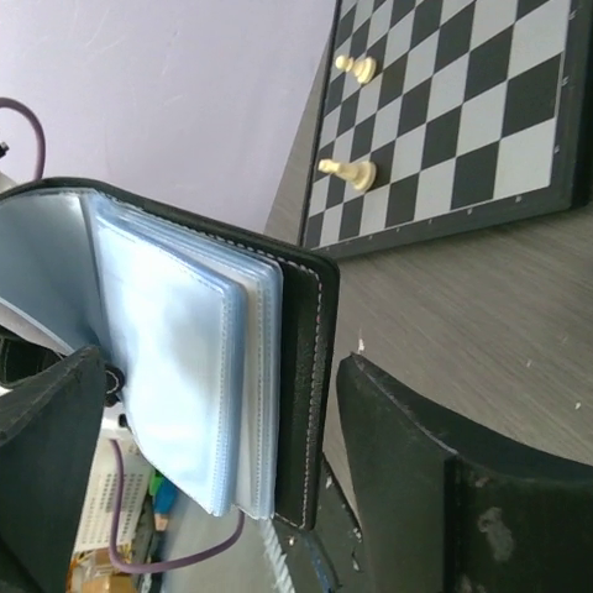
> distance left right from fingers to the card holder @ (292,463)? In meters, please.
right 0.020 m
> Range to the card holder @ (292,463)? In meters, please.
approximately 0.151 m
